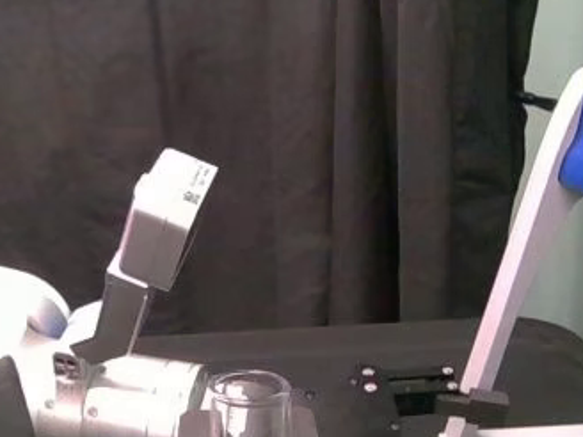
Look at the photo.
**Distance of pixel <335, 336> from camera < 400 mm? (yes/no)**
no

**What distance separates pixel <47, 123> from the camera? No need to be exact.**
about 1146 mm

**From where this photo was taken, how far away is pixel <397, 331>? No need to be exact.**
about 732 mm

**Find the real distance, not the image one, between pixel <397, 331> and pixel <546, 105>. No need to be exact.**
about 599 mm

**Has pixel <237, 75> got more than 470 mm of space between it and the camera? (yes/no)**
yes

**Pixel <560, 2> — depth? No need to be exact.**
about 1229 mm

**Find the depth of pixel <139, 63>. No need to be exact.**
about 1123 mm

